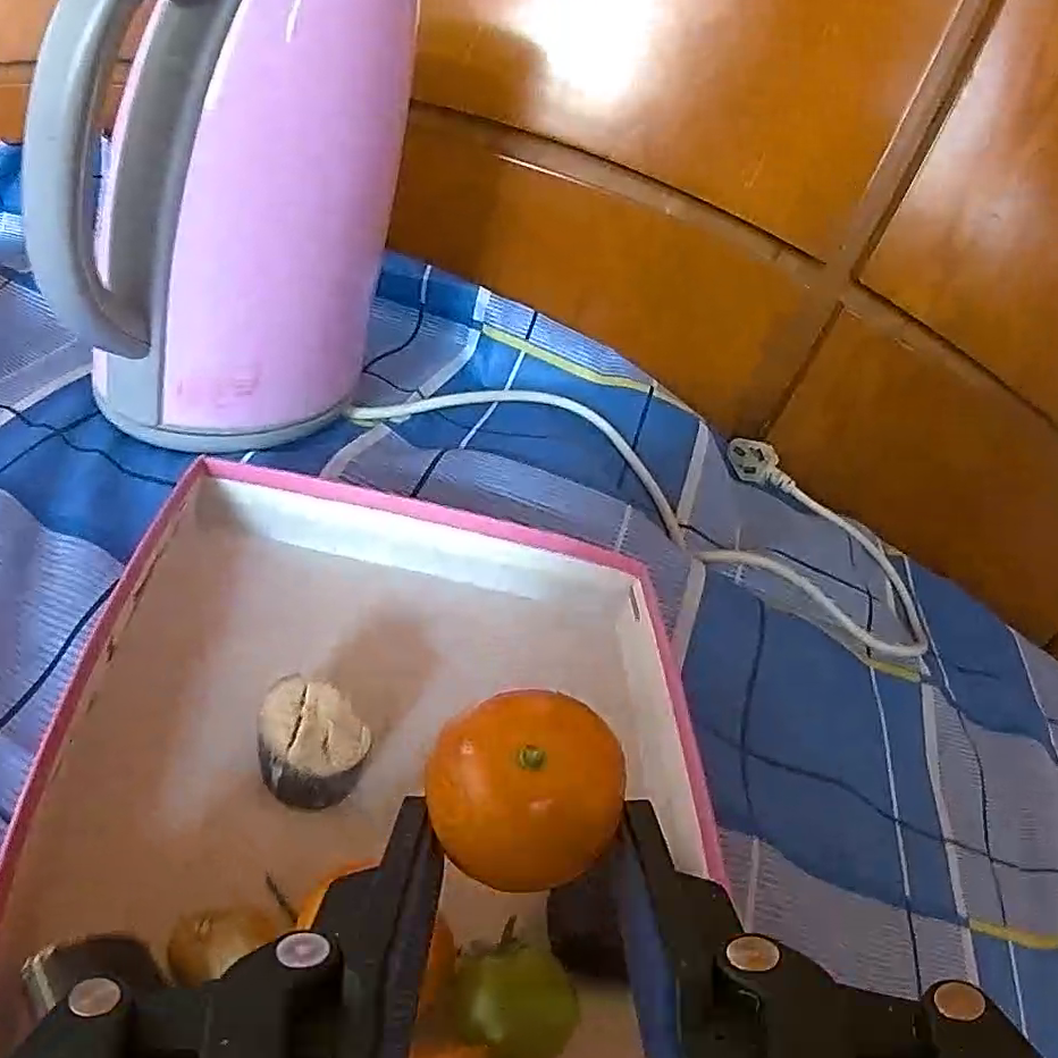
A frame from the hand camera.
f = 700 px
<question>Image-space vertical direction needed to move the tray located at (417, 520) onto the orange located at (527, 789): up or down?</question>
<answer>down</answer>
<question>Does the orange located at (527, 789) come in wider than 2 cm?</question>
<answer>yes</answer>
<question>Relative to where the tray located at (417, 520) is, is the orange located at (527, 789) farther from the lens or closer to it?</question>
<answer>closer</answer>
